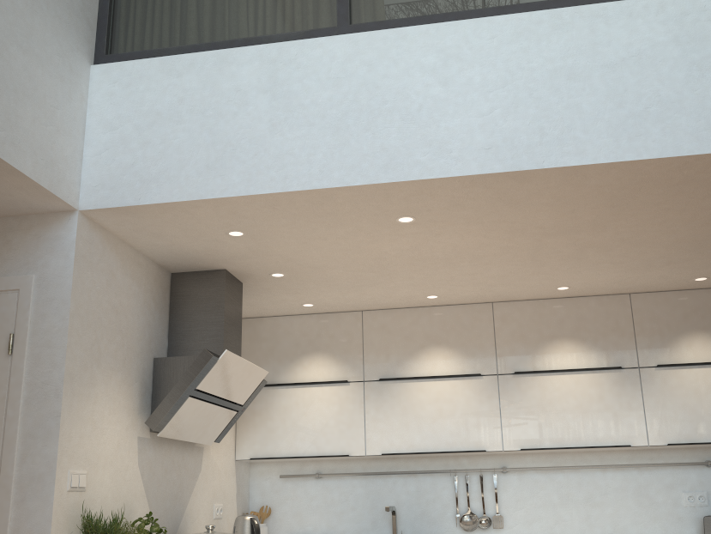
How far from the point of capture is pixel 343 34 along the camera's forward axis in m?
3.27

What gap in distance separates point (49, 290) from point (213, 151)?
0.89 meters

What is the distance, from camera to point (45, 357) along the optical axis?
3090mm

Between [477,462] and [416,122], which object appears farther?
[477,462]

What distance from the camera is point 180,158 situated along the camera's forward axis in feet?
10.6

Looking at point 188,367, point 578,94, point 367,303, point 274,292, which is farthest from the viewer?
point 367,303

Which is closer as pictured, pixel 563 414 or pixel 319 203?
pixel 319 203

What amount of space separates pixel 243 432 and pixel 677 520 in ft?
9.15

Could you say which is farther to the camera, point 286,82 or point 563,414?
point 563,414

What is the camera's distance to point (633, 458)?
189 inches

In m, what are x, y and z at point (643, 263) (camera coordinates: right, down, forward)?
(1.59, -0.02, 4.17)

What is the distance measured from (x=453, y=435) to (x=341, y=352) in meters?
0.90

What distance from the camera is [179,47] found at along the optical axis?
3.43 m

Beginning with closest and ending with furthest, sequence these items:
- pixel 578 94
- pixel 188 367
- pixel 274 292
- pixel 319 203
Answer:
pixel 578 94
pixel 319 203
pixel 188 367
pixel 274 292

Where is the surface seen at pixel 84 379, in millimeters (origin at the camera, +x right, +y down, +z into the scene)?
(-1138, 474, 3201)

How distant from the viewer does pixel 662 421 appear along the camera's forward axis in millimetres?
4535

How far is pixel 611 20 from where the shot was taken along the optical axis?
10.1 feet

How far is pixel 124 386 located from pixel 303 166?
1362 millimetres

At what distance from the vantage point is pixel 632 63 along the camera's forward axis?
3.00 metres

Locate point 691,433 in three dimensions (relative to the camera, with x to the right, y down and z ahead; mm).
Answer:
(2003, 994, 4490)

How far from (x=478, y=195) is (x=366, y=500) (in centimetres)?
265

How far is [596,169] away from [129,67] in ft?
6.79

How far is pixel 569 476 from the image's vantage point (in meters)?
4.84
